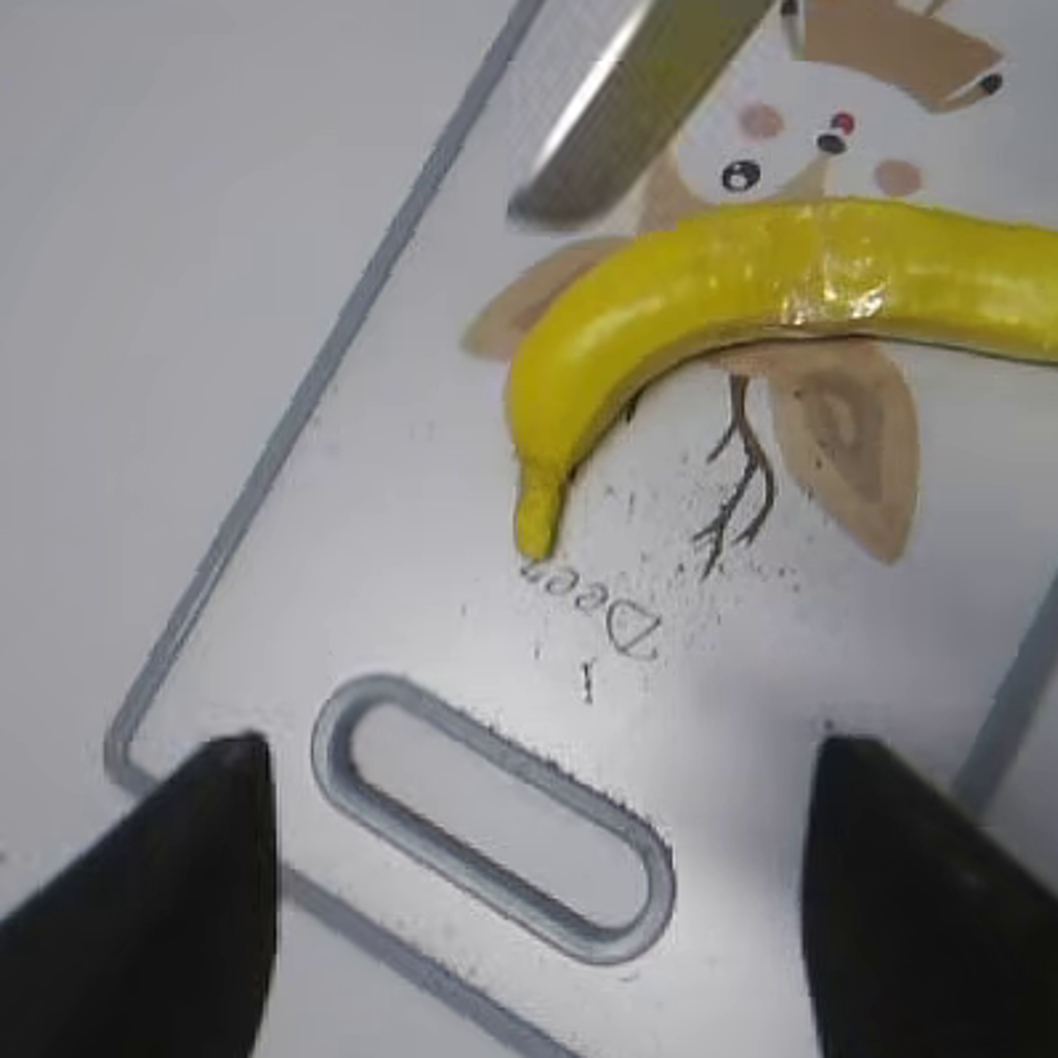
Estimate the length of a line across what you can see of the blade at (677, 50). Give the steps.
Real size ~ 3.3 cm
Opposite edges: (631, 16), (714, 77)
Size in the image = sqrt((714 - 631)**2 + (77 - 16)**2) = 103 px
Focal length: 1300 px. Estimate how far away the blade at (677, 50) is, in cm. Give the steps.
Distance = focal length * real size / size in the image = 1300 * 3.3 / 103 = 41.7 cm
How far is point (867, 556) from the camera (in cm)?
35.4
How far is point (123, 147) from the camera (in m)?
0.435
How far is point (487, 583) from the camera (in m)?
0.375
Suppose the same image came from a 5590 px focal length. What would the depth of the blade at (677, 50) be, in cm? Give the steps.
Distance = focal length * real size / size in the image = 5590 * 3.3 / 103 = 179.1 cm
